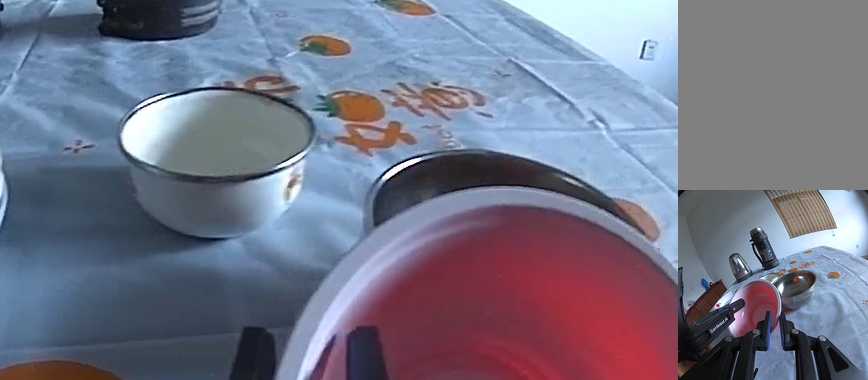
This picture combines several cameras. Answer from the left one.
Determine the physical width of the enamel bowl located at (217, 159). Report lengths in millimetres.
Approximately 88 millimetres.
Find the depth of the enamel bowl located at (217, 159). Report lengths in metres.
The camera is 0.350 metres from the enamel bowl located at (217, 159).
